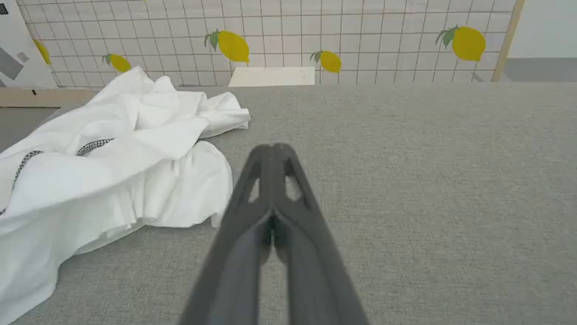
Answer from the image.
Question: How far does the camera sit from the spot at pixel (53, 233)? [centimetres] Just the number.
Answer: 22.4

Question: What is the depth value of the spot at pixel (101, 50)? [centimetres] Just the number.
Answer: 96.9

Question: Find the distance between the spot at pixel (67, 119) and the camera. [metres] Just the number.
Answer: 0.324

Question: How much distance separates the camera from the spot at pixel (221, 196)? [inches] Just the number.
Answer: 11.0

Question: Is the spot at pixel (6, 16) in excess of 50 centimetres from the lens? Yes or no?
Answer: yes

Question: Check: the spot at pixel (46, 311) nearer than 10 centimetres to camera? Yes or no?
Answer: no

